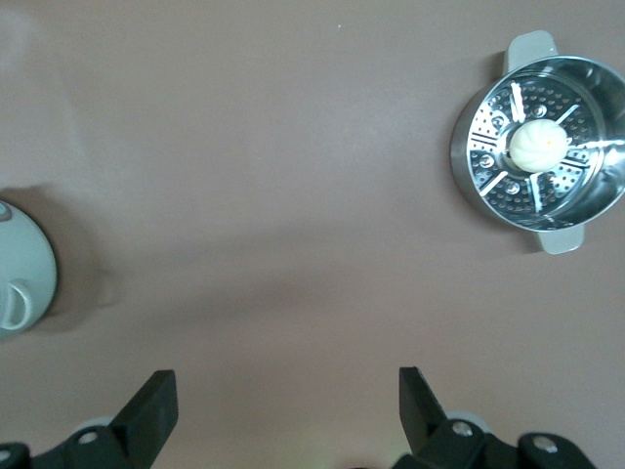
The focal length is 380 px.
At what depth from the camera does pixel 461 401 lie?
2.176 ft

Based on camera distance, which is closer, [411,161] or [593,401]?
[411,161]

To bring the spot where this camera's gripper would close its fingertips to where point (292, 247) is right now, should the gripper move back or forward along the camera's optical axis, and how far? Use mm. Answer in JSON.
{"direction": "forward", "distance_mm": 468}

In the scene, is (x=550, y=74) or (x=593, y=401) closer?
(x=550, y=74)

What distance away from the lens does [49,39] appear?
593mm

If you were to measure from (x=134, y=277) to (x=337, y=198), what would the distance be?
0.378 meters

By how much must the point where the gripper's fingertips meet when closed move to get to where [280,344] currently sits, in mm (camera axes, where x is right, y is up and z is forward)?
(-49, -130, 498)

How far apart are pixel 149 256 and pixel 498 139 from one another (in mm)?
602

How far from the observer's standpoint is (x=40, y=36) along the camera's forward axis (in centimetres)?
59.3

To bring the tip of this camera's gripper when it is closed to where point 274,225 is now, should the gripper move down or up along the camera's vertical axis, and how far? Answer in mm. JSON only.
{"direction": "up", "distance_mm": 78}

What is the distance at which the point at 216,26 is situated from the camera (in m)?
0.578

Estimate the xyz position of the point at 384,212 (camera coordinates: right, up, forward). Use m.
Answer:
(0.112, 0.038, 0.614)

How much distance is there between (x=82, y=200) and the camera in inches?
25.04

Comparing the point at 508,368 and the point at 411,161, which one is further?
the point at 508,368

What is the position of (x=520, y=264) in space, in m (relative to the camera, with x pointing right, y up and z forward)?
(0.338, -0.046, 0.617)

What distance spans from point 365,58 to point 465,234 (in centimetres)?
31.9

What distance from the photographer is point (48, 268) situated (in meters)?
0.613

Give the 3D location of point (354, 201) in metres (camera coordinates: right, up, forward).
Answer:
(0.065, 0.055, 0.613)

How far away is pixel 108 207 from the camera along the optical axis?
0.636 m

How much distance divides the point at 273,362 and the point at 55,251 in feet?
1.406

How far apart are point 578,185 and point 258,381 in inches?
24.46

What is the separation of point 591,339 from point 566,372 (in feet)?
0.230

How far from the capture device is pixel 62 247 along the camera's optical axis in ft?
2.138

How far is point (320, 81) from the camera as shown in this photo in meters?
0.585

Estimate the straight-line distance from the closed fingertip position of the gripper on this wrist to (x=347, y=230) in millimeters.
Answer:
467
